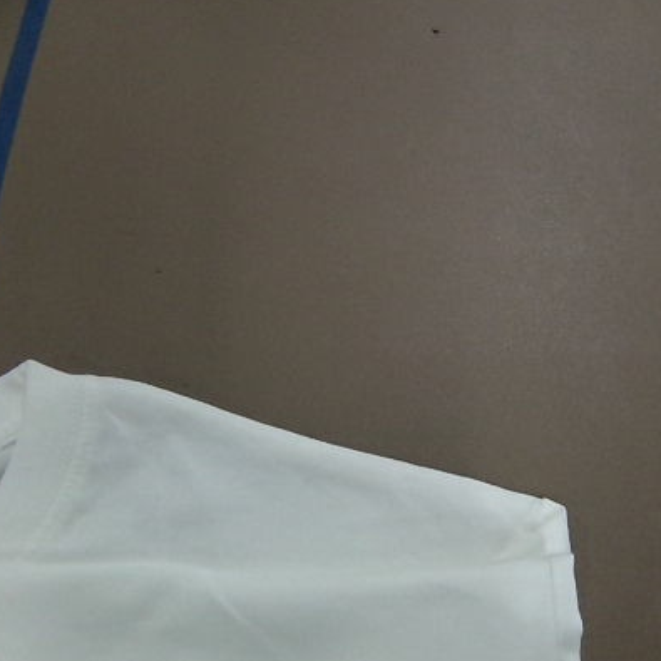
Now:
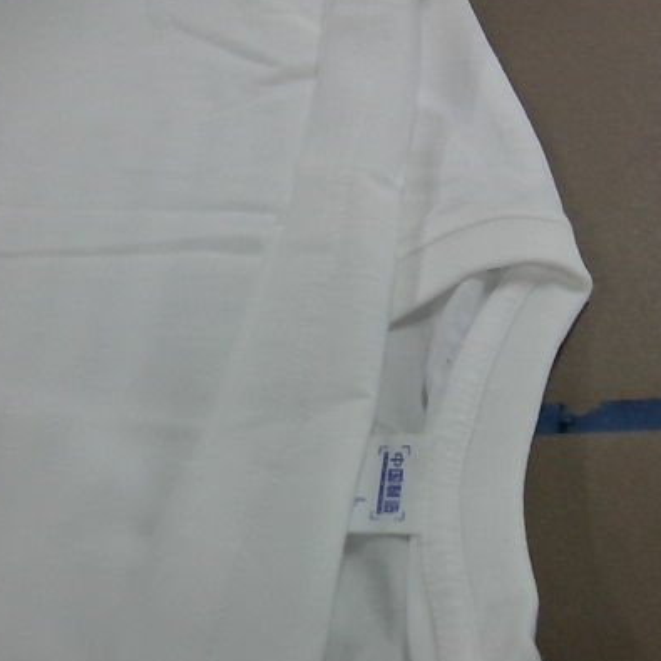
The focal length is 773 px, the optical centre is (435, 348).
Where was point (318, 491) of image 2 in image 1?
out of view
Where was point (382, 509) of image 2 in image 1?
out of view
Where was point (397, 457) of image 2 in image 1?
out of view
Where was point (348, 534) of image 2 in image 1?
out of view
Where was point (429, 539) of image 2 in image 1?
out of view
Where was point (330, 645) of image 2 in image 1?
out of view
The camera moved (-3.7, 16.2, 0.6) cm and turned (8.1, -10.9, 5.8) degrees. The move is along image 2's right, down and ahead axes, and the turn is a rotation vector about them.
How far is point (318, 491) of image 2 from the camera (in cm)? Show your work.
In image 1: out of view, so can't triangulate
Depth by eye ≈ 21.8 cm
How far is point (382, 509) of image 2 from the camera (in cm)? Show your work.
In image 1: out of view, so can't triangulate
Depth by eye ≈ 21.2 cm
